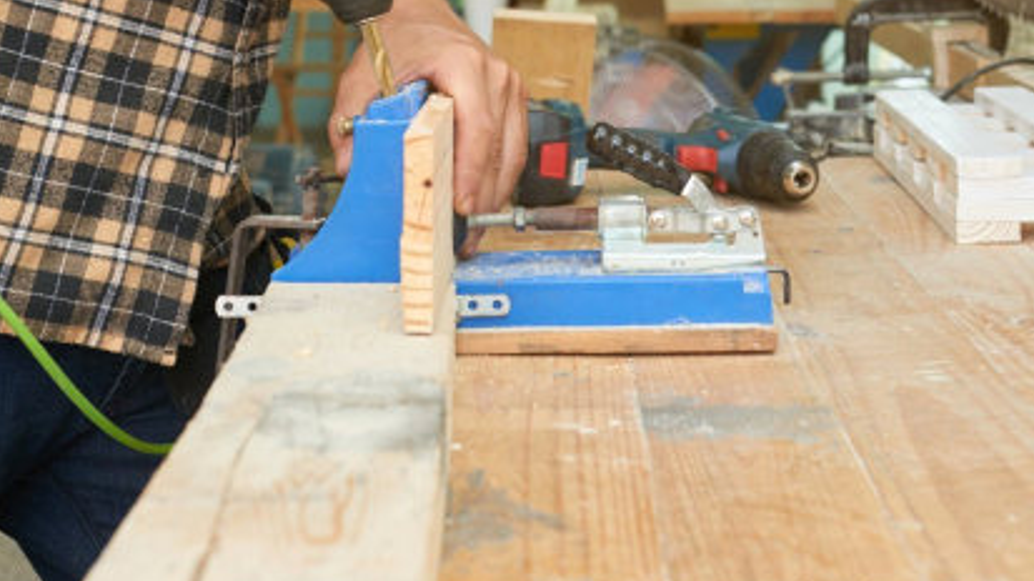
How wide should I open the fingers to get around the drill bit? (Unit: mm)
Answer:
11
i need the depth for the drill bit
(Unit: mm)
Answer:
1373
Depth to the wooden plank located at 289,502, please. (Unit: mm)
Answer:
963
